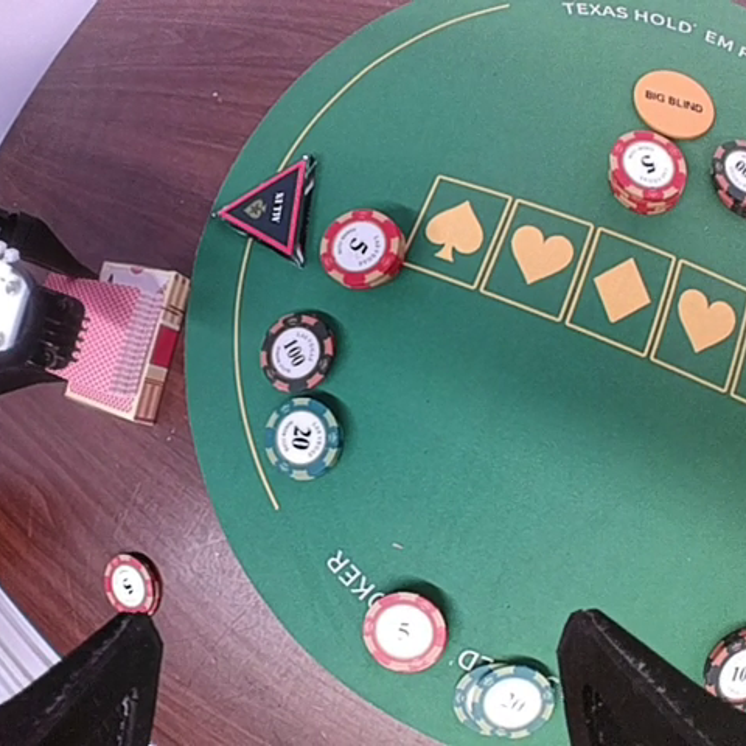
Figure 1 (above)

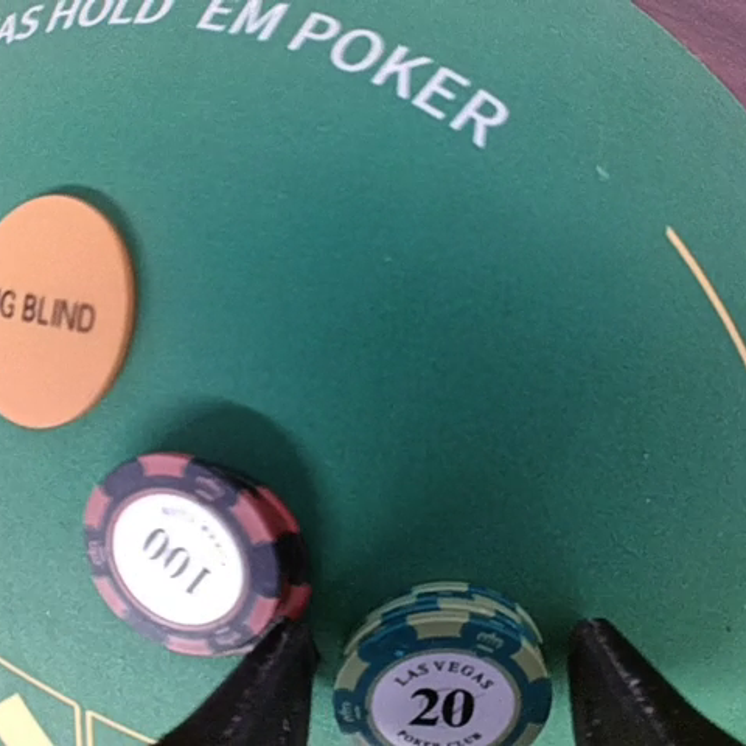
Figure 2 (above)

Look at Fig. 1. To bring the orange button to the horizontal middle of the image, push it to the left.
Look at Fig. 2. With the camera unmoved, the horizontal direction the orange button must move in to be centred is right.
